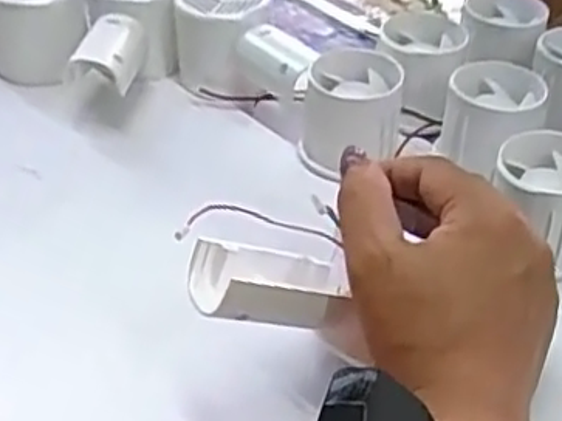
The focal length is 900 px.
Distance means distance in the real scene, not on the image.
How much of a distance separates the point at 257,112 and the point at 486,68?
13.5 cm

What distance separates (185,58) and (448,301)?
29.6 cm

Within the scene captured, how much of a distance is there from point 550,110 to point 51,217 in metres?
0.273

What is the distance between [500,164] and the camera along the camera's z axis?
412mm

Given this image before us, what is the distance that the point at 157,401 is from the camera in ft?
1.210

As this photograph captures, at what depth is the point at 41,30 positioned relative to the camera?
21.28 inches

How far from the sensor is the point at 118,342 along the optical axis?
0.395 meters

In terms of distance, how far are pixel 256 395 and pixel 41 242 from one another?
13.8 cm

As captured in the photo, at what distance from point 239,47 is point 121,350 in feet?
0.666

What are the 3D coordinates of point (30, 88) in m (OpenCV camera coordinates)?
(-0.148, -0.071, 0.550)

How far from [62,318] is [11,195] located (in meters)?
0.089

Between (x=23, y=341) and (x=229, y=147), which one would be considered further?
(x=229, y=147)

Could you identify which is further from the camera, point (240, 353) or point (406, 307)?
point (240, 353)

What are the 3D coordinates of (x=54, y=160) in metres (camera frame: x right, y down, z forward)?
(-0.118, -0.026, 0.483)

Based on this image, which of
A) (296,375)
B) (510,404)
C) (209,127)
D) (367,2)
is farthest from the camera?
(367,2)

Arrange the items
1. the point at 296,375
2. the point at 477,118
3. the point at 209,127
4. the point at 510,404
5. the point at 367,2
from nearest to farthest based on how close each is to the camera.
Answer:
1. the point at 510,404
2. the point at 296,375
3. the point at 477,118
4. the point at 209,127
5. the point at 367,2

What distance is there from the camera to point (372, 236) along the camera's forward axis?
1.074ft

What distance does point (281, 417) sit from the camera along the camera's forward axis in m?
0.361

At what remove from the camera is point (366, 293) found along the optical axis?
0.309 m

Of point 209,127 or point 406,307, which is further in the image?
point 209,127

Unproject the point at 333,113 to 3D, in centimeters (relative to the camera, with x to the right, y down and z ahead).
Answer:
(2.8, -5.1, 48.0)

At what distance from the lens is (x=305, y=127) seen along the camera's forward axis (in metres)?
0.507

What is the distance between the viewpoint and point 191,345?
391 millimetres
